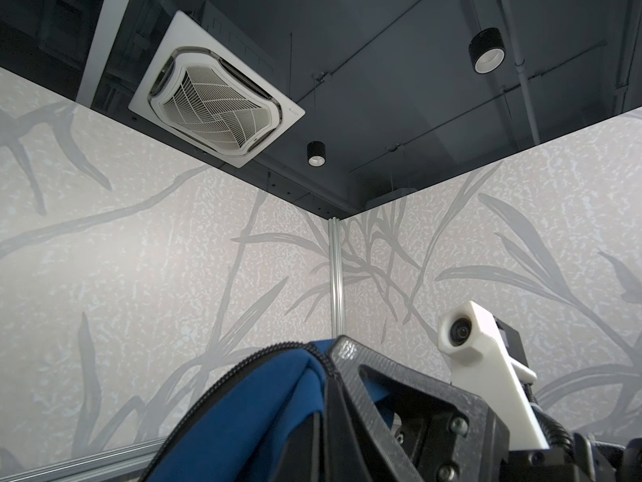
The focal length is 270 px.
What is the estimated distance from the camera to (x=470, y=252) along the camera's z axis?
688 mm

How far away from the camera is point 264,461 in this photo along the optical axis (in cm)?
7.7

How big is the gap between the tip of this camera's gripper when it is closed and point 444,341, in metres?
0.126

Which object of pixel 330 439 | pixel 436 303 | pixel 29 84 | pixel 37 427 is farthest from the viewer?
pixel 436 303

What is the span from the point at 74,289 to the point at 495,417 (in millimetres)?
583

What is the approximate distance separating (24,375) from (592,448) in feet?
1.997

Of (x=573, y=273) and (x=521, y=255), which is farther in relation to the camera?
(x=521, y=255)

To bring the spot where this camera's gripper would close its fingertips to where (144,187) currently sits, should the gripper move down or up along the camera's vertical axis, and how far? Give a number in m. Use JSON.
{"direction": "up", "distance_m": 0.153}

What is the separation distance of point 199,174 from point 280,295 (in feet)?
1.185

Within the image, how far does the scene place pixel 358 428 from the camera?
10.8 cm

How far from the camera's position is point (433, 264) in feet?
2.452

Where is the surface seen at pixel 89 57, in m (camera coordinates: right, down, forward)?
(-1.375, -1.019, 1.606)

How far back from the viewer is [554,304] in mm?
558

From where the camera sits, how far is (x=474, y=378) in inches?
6.56

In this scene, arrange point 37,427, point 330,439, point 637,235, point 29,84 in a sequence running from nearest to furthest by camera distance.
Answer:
point 330,439 < point 37,427 < point 29,84 < point 637,235

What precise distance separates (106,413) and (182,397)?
0.120 meters

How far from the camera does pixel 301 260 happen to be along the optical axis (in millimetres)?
861

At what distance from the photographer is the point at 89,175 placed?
1.619 ft

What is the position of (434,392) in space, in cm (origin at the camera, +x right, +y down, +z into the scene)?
(5.3, 6.5, 12.5)

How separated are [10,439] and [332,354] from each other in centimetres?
53.0

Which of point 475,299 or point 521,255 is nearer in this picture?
point 521,255

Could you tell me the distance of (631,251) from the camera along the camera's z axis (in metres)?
0.502

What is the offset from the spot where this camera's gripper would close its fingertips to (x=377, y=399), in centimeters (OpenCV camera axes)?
(2.6, 1.9, 3.2)

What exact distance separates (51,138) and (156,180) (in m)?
0.165

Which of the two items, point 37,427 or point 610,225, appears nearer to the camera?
point 37,427

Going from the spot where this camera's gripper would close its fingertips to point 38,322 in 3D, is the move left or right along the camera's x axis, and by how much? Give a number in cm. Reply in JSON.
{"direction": "left", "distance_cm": 42.5}

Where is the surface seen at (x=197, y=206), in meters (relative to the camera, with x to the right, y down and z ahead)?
(-0.291, -0.075, 0.637)
